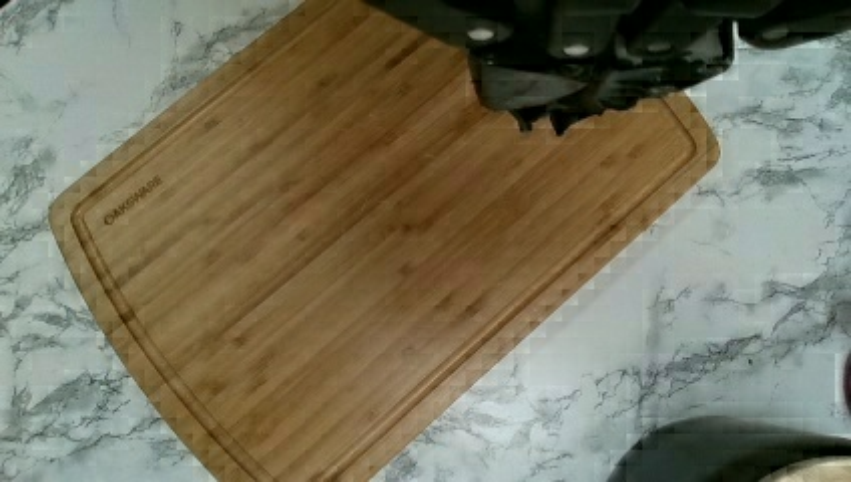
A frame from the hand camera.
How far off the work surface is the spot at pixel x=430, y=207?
roughly 1.6 cm
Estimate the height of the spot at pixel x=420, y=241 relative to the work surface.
roughly 1.5 cm
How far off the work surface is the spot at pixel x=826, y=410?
roughly 0.0 cm
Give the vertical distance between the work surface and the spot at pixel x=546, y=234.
roughly 1.7 cm
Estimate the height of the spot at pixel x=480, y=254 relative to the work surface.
roughly 1.6 cm
